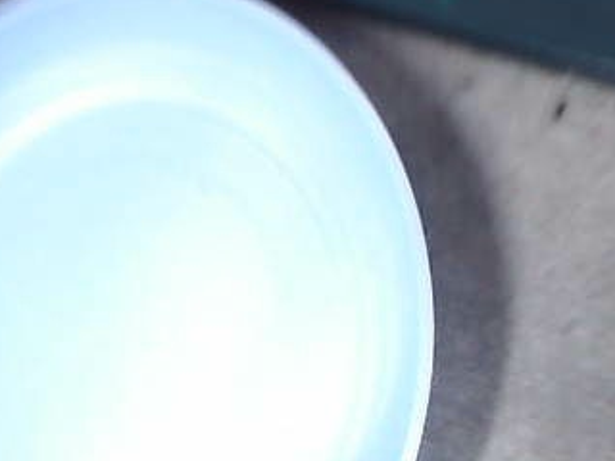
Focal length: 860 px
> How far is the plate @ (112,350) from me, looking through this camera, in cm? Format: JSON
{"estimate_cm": 24.7}
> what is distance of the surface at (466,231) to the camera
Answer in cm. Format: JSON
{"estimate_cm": 21.6}
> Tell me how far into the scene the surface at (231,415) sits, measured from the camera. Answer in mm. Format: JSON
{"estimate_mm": 228}
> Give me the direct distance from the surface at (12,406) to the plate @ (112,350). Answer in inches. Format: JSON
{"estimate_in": 1.5}
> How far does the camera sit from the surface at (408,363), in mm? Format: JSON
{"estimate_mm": 202}
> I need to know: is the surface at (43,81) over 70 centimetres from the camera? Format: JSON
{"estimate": false}
